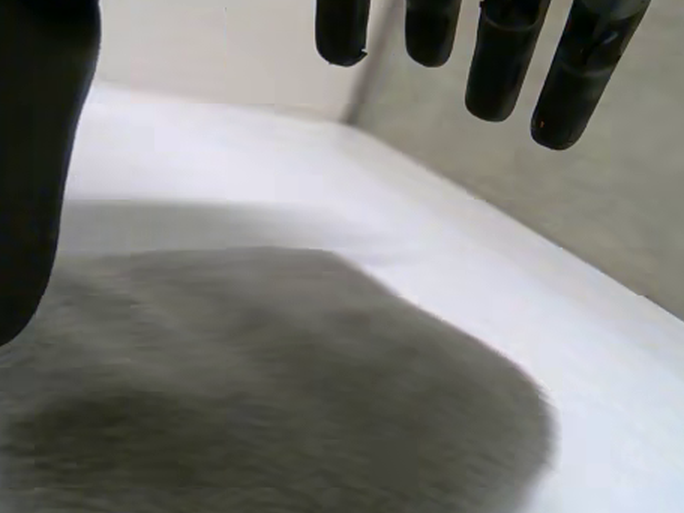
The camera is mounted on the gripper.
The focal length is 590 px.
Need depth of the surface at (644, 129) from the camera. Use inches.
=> 25.5 inches
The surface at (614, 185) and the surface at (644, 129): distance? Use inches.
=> 2.6 inches
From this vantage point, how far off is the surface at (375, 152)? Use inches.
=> 33.7 inches
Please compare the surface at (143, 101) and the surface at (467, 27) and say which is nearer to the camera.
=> The surface at (143, 101)
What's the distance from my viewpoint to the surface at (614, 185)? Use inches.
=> 26.5 inches
